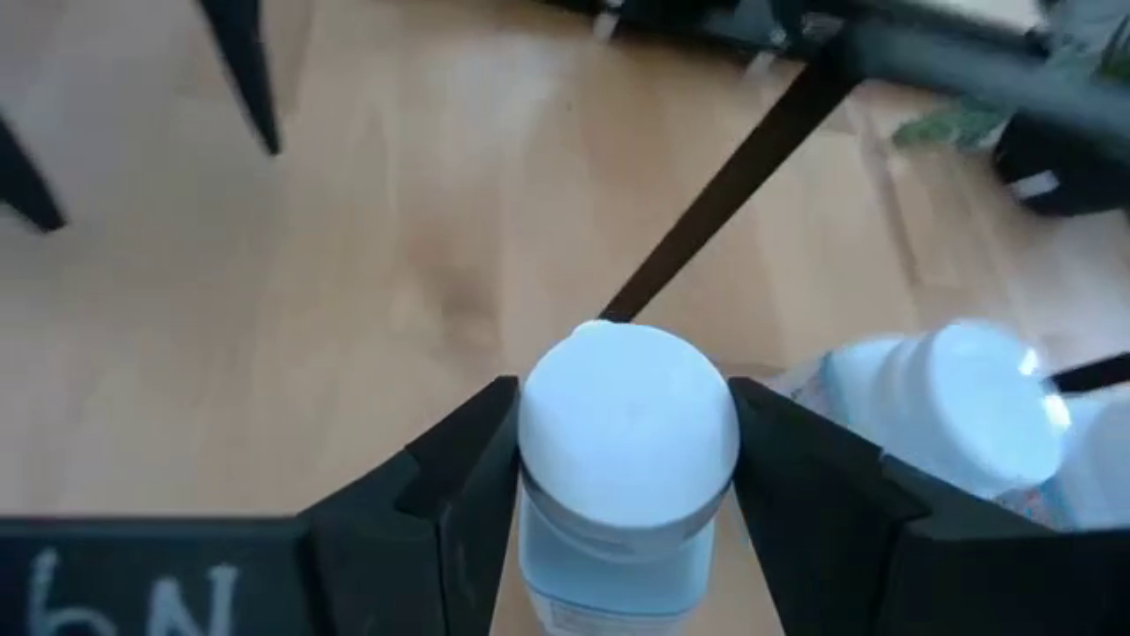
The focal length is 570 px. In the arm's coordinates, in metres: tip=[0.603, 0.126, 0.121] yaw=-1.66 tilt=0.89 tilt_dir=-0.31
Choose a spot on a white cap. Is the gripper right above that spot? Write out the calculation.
White cap: pixel (627, 416)
Going straight down, the gripper lands at: (617, 414)
Offset right in the image ≈ -0.001 m
Offset up in the image ≈ -0.003 m
Image right, in the arm's axes = (cos(yaw), sin(yaw)) = (cos(-1.66), sin(-1.66)) = (-0.089, -0.996)
Image up, in the arm's axes = (-sin(yaw), cos(yaw)) = (0.996, -0.089)
Move = offset right × image right + offset up × image up = -0.001 × (-0.089, -0.996) + (-0.003) × (0.996, -0.089) = (-0.003, 0.001) m
Goal = tip + move = (0.603, 0.126) + (-0.003, 0.001) = (0.600, 0.127) m
Length of the move = √((-0.003)² + 0.001²) = 0.003 m
Lined up (within 0.02 m)? 0.003 < 0.02, so yes
